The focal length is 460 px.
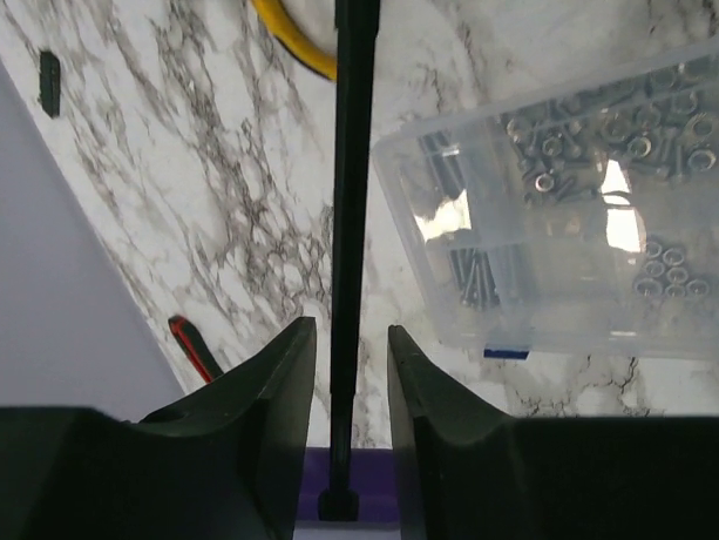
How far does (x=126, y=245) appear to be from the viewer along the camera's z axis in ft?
1.890

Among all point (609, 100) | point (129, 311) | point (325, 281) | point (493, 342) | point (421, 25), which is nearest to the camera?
point (609, 100)

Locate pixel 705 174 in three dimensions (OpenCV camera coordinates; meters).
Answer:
(0.155, -0.043, 0.201)

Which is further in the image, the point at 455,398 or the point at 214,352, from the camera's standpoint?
the point at 214,352

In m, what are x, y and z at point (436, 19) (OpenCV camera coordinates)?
(0.040, -0.129, 0.237)

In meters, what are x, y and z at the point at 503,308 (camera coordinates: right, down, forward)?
(0.094, 0.025, 0.296)

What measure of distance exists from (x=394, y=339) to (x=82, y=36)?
442 millimetres

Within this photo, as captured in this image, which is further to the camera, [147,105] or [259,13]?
[147,105]

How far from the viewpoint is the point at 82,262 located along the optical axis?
60.8cm

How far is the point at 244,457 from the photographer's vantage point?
2.57 inches

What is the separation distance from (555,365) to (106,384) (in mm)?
601

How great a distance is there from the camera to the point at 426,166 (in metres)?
0.281

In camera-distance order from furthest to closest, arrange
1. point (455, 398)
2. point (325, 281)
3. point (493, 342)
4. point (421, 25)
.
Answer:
point (325, 281) → point (493, 342) → point (421, 25) → point (455, 398)

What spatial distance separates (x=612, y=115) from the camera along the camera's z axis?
0.690ft

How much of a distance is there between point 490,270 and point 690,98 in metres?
0.134

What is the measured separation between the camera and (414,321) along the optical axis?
0.357 metres

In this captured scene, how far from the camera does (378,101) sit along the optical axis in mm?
279

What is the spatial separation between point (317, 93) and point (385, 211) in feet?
0.293

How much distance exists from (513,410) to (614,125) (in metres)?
0.223

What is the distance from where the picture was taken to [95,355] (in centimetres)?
62.9

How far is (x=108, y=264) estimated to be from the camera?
634 mm

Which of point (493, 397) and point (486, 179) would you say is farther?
point (493, 397)

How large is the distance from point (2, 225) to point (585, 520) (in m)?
0.667
